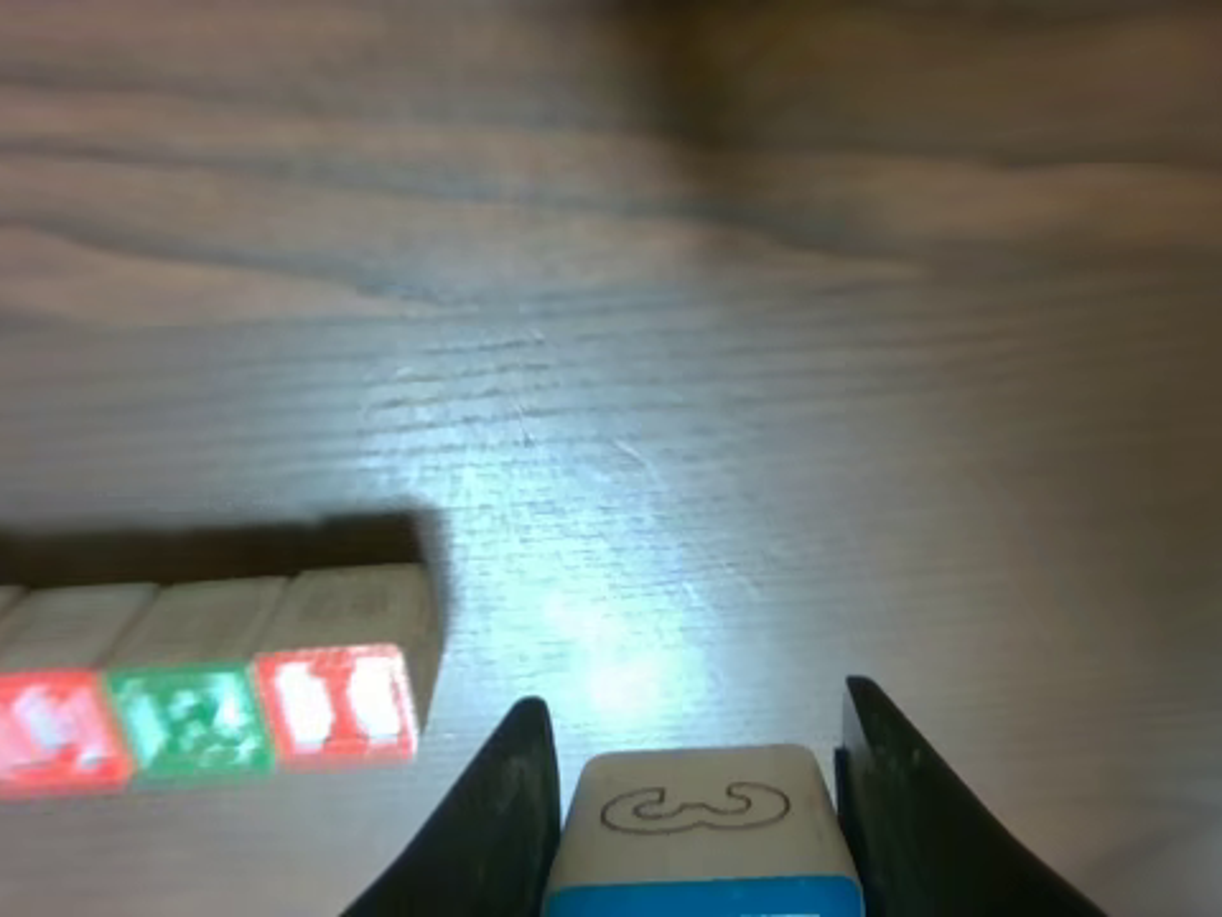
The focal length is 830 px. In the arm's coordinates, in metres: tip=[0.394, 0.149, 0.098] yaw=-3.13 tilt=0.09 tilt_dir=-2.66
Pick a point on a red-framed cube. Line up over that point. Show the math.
Red-framed cube: pixel (334, 691)
Where the gripper would land: (639, 446)
Error right in the picture: about -0.065 m
Error up in the picture: about -0.042 m
Picture right, in the arm's axes = (cos(yaw), sin(yaw)) = (cos(-3.13), sin(-3.13)) = (-1.000, -0.012)
Picture up, in the arm's axes = (-sin(yaw), cos(yaw)) = (0.012, -1.000)
Move = error right * picture right + error up * picture up = -0.065 * (-1.000, -0.012) + (-0.042) * (0.012, -1.000) = (0.064, 0.043) m
New position = tip + move = (0.394, 0.149) + (0.064, 0.043) = (0.458, 0.192) m
Distance to move = sqrt(0.064^2 + 0.043^2) = 0.077 m
Already lined up (within 0.02 m)? 0.077 >= 0.02, so no
